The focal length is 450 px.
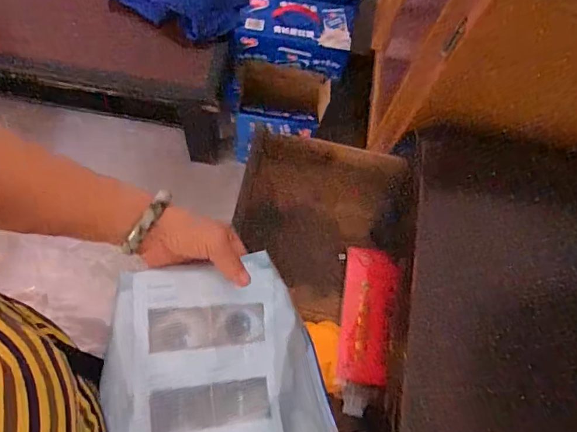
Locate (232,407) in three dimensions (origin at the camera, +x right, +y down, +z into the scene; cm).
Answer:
(-5.6, 19.2, 43.4)

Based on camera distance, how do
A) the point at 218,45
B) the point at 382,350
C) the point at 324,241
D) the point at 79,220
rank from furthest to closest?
the point at 218,45 > the point at 324,241 > the point at 382,350 > the point at 79,220

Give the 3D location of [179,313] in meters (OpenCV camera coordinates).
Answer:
(-0.107, 0.095, 0.425)

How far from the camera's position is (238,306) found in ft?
1.502

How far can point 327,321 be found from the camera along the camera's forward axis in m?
0.620

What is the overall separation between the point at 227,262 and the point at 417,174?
32.8 cm

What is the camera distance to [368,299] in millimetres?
629

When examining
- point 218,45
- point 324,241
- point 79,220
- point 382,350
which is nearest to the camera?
point 79,220

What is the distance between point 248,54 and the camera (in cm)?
120.2

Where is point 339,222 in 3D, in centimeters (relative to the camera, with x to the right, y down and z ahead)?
(7.2, 1.1, 65.5)

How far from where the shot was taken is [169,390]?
1.343 ft

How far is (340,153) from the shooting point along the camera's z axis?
64.4cm

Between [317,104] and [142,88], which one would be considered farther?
[317,104]

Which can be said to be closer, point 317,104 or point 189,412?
point 189,412

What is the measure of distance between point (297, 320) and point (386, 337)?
162 mm

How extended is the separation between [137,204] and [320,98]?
904 millimetres

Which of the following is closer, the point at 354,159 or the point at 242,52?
the point at 354,159

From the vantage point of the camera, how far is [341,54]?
1.148 metres

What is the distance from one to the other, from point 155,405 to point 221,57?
1.024 m

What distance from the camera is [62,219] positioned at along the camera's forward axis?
0.387 metres

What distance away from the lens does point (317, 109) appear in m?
1.276

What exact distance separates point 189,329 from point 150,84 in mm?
813

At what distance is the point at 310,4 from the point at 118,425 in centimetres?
107.7
